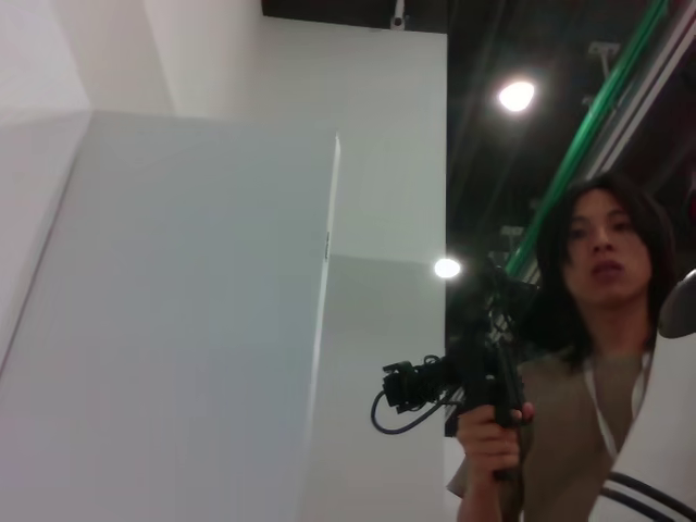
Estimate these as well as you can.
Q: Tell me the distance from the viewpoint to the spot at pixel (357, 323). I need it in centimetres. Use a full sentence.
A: Along the camera's viewing axis, the spot at pixel (357, 323) is 208.5 cm out.
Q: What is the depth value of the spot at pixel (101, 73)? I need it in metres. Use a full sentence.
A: From where the picture was taken, the spot at pixel (101, 73) is about 1.185 m away.
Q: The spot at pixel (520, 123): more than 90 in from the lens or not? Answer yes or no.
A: yes
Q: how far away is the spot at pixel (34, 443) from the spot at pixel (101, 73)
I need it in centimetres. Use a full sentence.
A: distance from the spot at pixel (101, 73) to the spot at pixel (34, 443) is roughly 69.0 cm
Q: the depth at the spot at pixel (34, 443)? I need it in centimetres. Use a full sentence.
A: Seen from the camera, the spot at pixel (34, 443) lies at a depth of 76.7 cm.
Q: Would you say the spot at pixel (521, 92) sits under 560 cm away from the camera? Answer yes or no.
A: yes
